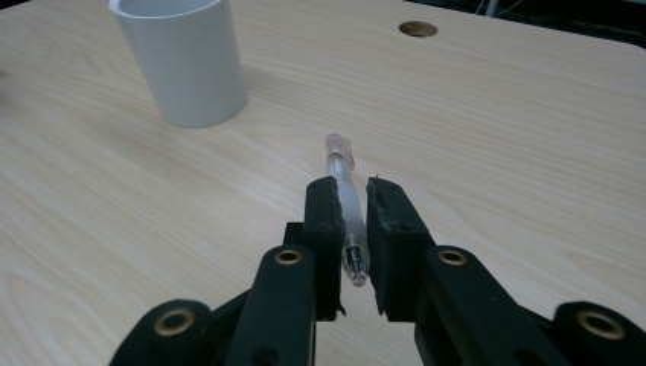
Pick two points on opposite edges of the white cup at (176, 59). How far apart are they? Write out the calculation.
True span ≈ 7.5 cm
Edge pixels: (140, 67), (236, 48)
Span in the image = √((236 - 140)² + (67 - 48)²) = 98 px
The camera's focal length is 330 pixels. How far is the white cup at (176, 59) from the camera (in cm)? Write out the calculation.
Depth = focal length · true span / span in the image = 330 · 7.5 / 98 = 25.3 cm
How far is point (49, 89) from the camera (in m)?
0.340
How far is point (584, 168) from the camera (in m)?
0.254
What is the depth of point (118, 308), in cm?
18.4
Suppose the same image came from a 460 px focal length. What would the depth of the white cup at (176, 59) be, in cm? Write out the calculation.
Depth = focal length · true span / span in the image = 460 · 7.5 / 98 = 35.2 cm
